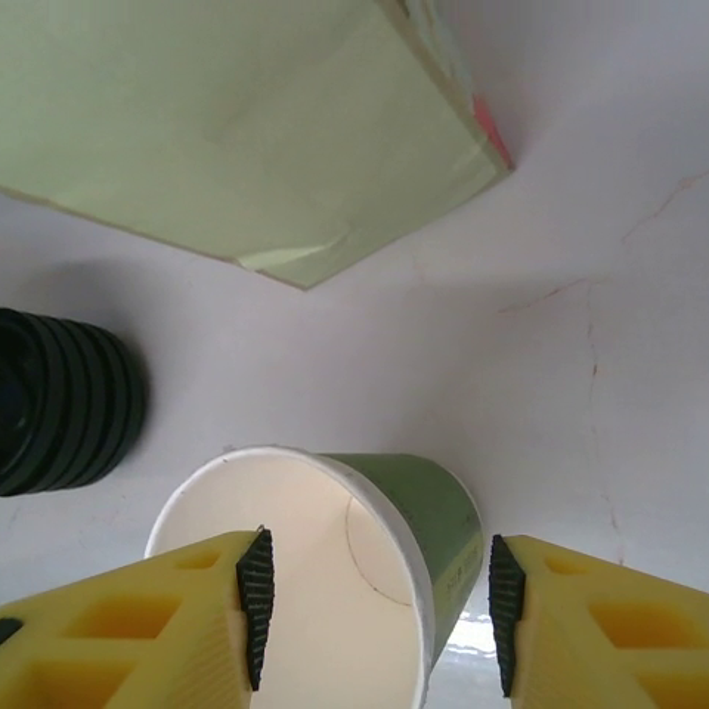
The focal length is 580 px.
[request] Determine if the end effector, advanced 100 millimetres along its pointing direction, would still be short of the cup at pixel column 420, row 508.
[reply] no
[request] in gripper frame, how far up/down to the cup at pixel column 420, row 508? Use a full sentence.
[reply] The TCP, moving up or down in gripper coordinates to center on the cup at pixel column 420, row 508, needs to go 43 millimetres down.
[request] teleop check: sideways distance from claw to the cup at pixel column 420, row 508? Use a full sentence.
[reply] The left/right gap between the gripper fingers and the cup at pixel column 420, row 508 measures 11 millimetres to the right.
